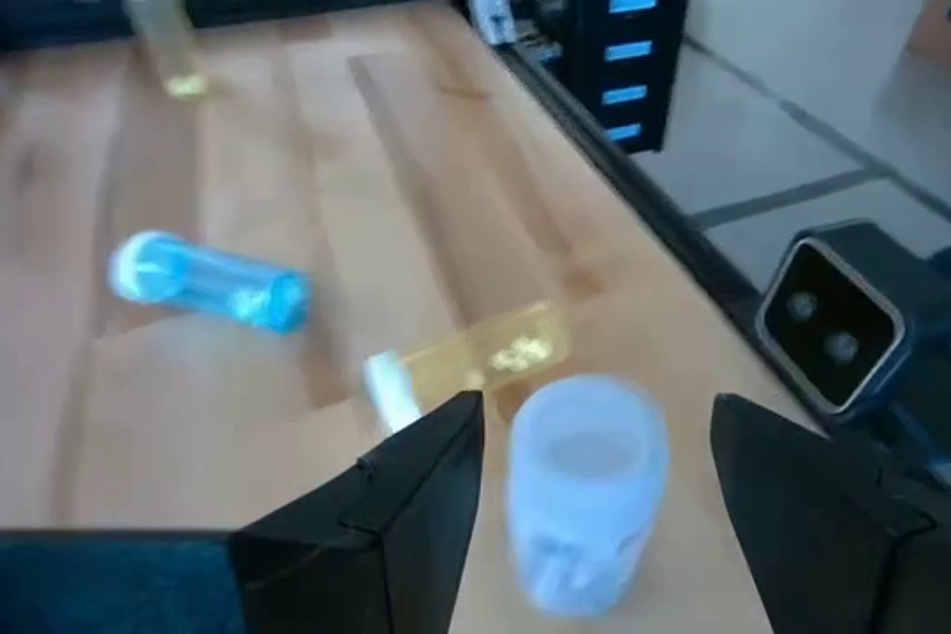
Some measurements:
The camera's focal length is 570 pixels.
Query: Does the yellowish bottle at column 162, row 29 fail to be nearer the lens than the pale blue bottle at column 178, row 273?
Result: yes
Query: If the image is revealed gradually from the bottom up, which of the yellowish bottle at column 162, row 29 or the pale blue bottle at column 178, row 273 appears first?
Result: the pale blue bottle
